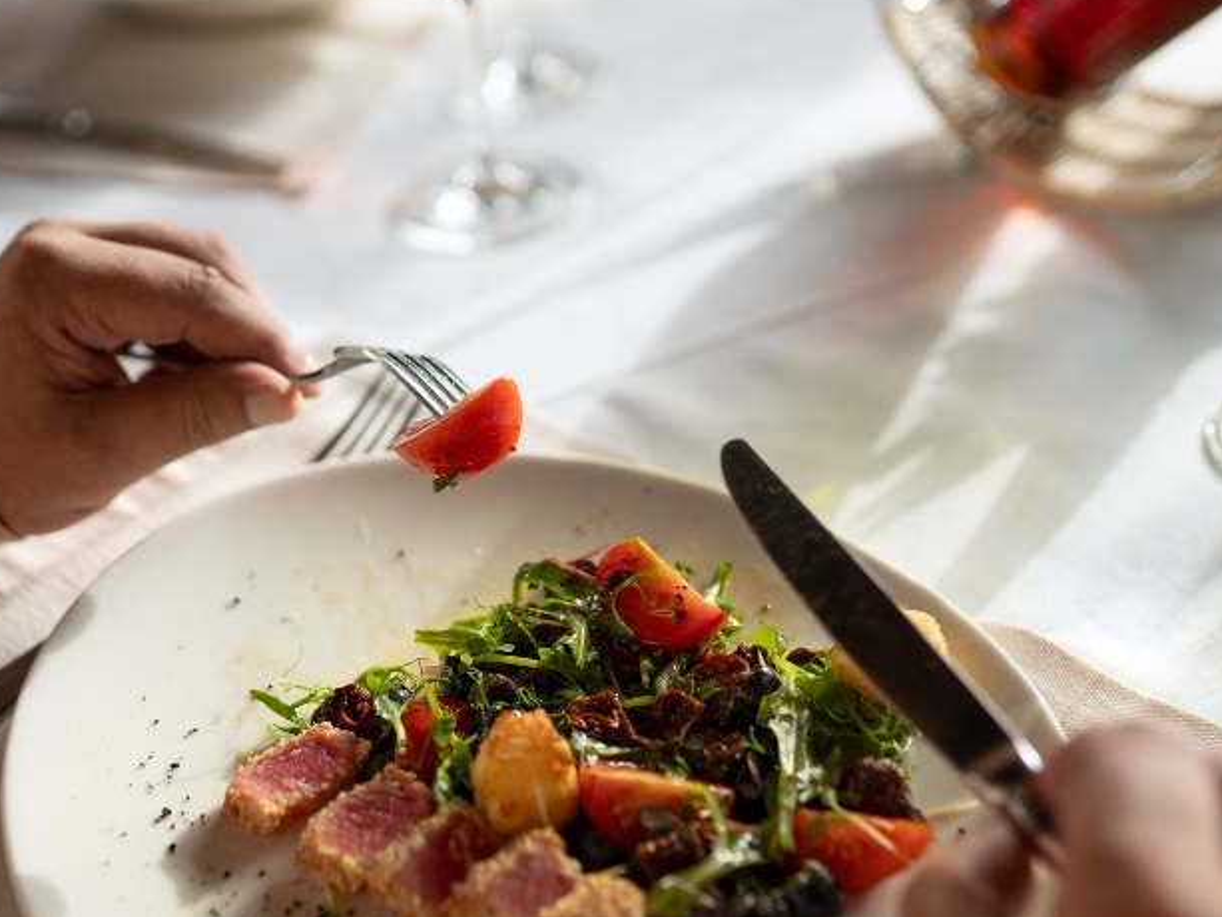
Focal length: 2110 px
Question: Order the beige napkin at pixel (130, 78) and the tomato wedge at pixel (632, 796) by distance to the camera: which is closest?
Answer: the tomato wedge

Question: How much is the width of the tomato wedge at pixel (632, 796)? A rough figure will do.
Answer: 2 centimetres

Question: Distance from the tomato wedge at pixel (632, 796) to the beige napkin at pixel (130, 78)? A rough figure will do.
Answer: 52 centimetres

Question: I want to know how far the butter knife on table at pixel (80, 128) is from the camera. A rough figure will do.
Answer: 88 centimetres

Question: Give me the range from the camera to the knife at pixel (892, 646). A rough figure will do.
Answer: 53 centimetres

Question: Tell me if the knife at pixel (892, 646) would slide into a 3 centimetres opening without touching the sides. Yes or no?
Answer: yes

